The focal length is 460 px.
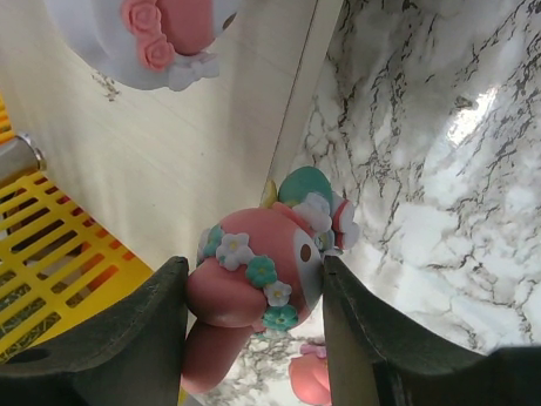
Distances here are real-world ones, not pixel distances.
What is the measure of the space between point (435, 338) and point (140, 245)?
0.234 meters

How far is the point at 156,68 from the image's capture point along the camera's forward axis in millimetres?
91

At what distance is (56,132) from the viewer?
10.63 inches

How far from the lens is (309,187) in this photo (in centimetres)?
15.7

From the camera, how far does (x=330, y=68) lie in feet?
0.682

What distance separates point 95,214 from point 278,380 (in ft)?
0.816

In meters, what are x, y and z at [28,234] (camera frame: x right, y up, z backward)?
(-0.171, -0.022, -0.325)

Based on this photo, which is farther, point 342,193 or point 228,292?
point 342,193

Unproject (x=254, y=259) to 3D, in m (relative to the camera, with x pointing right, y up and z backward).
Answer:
(-0.005, -0.016, -0.131)

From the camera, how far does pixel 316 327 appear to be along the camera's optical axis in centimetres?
34.4

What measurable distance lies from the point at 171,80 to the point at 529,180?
0.487 ft

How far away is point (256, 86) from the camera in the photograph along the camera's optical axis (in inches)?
5.94

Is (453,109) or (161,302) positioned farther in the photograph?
(453,109)

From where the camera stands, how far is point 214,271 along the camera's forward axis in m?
0.132

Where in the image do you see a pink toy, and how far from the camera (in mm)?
[249, 295], 129 mm

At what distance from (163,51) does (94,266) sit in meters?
0.262

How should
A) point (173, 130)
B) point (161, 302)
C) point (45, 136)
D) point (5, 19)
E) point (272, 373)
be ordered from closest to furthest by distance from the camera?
point (161, 302)
point (173, 130)
point (5, 19)
point (45, 136)
point (272, 373)

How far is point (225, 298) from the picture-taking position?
0.128m
